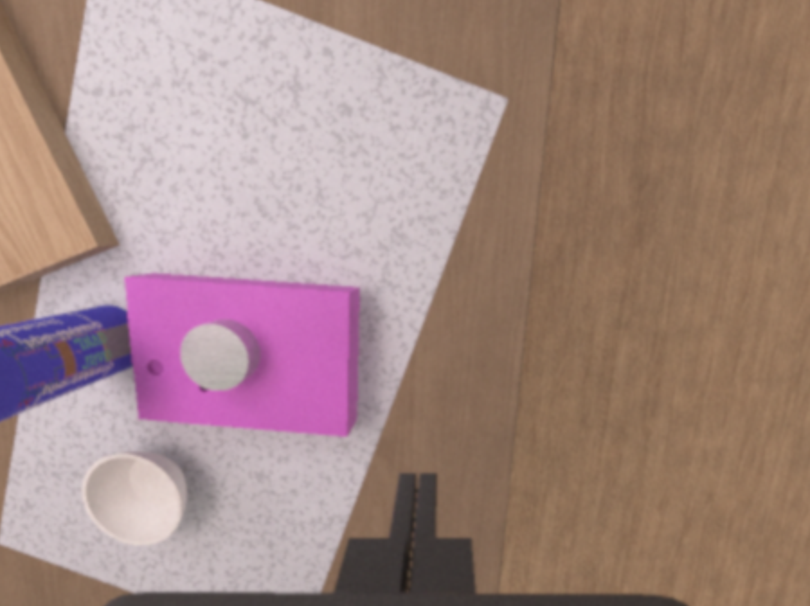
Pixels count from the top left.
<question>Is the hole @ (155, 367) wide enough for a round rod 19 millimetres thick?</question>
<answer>no</answer>
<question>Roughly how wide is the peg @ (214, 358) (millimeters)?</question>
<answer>47</answer>
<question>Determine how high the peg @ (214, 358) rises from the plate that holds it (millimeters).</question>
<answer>17</answer>
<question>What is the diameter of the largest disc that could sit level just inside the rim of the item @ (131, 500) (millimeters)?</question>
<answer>75</answer>
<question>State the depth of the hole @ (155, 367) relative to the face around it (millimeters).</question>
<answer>5</answer>
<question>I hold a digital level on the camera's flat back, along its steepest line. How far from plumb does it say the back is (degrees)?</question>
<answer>77</answer>
